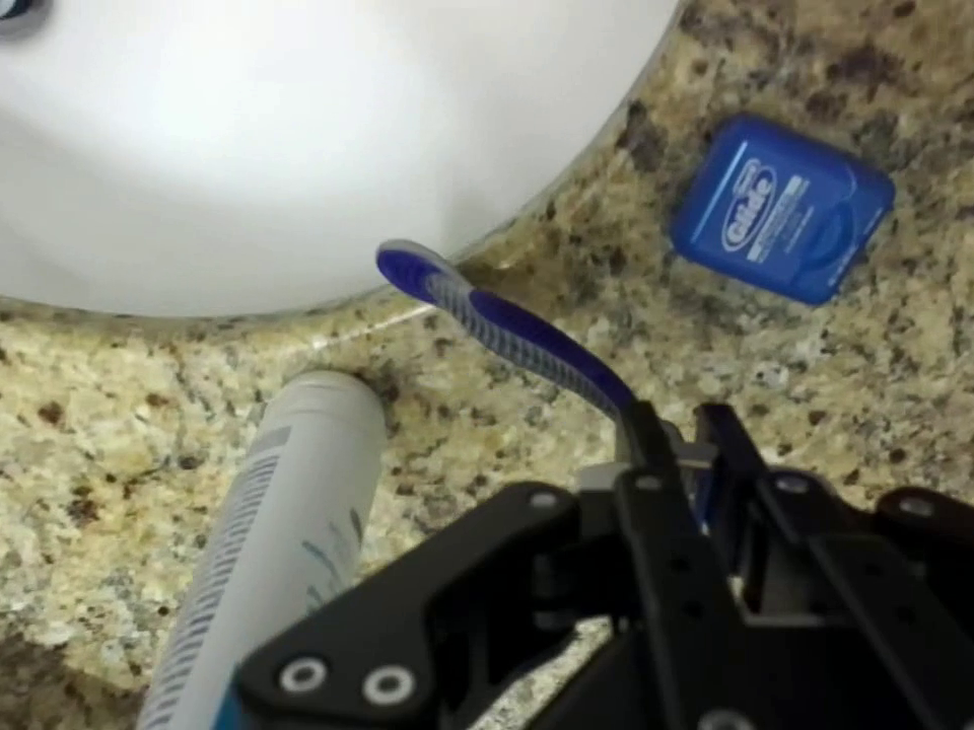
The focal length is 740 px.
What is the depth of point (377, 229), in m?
0.227
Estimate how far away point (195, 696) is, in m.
0.126
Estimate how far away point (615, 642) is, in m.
0.094
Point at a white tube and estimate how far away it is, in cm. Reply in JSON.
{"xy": [277, 564], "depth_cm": 15.8}
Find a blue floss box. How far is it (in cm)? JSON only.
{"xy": [786, 206], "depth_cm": 19.7}
